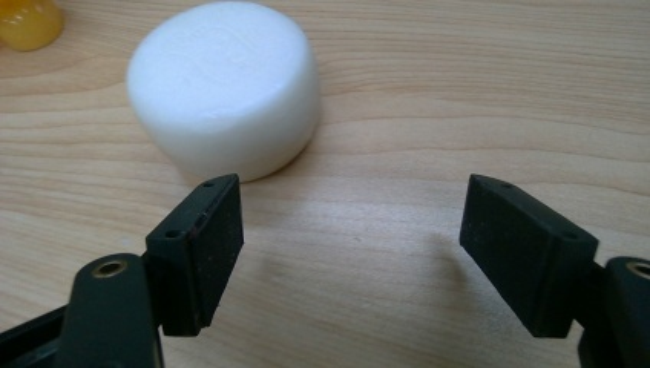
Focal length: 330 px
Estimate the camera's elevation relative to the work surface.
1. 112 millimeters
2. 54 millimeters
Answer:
1. 112 millimeters
